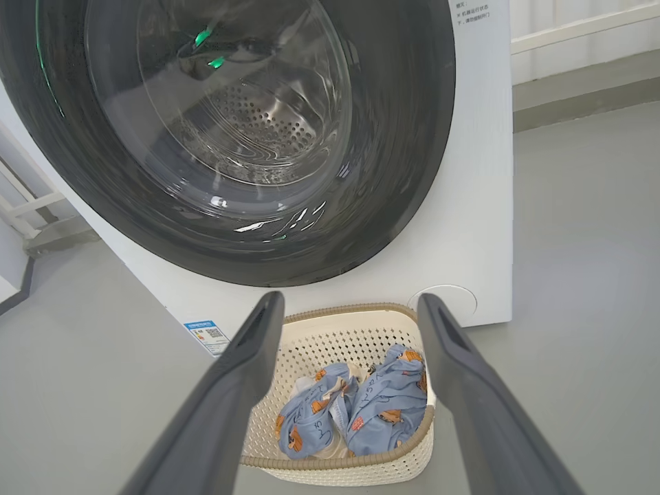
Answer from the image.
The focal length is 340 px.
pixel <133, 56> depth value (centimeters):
38.9
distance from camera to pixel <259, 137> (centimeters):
45.3
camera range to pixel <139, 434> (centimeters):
64.7
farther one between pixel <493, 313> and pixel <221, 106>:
pixel <493, 313>
